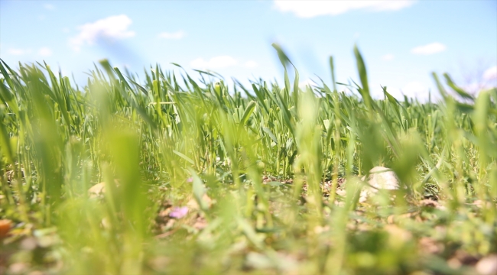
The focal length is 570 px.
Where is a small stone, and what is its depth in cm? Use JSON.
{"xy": [379, 182], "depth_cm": 84.4}
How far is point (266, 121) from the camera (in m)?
1.014
